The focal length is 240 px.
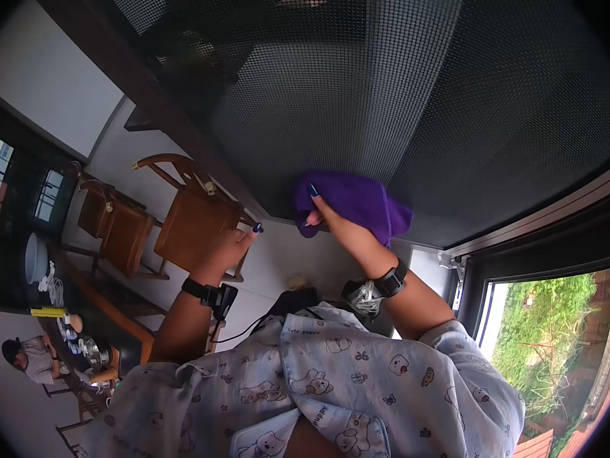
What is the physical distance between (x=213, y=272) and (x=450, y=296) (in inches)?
23.31

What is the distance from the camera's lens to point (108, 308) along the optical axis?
30.28 inches

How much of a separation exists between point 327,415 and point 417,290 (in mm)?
224

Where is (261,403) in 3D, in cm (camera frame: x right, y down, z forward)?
(-4.1, 17.1, 18.0)

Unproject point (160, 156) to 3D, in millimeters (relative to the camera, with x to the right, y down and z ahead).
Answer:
(-635, -321, 857)

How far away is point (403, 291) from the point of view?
0.311 m

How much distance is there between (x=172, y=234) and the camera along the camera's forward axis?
1.103 meters

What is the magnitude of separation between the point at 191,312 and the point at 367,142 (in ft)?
2.531

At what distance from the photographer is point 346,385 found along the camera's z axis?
0.199 meters

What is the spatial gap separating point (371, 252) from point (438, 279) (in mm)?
407

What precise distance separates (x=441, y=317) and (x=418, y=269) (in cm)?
31.6

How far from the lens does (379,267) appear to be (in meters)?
0.313

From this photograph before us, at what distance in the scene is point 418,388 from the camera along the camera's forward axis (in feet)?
0.525

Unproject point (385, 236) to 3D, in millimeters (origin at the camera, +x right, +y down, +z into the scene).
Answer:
(119, 11, 331)

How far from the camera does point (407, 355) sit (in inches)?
7.60

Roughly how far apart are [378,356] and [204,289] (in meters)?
0.285

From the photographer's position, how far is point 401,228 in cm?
33.4

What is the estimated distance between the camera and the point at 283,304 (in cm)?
86.4
